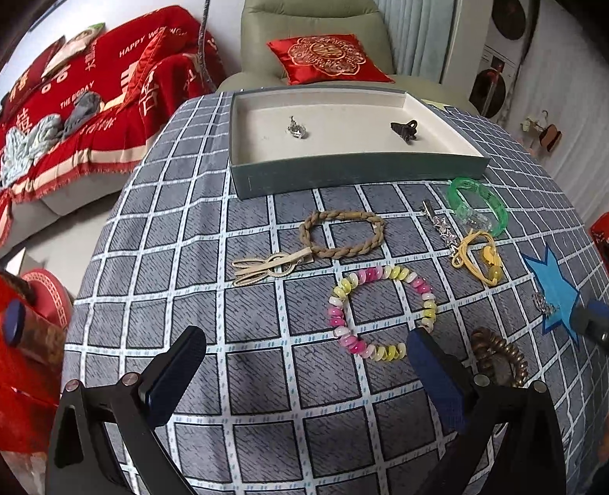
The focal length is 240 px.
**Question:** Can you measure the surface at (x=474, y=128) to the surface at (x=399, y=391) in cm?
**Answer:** The 3D distance between the surface at (x=474, y=128) and the surface at (x=399, y=391) comes to 50.7 centimeters.

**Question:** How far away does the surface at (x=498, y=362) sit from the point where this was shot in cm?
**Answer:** Relative to the camera, the surface at (x=498, y=362) sits at a depth of 11.3 centimeters.

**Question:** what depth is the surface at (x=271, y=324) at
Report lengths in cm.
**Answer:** Looking through the camera, the surface at (x=271, y=324) is about 13.6 centimeters away.

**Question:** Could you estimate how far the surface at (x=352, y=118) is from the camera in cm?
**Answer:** The surface at (x=352, y=118) is at a depth of 29.7 centimeters.

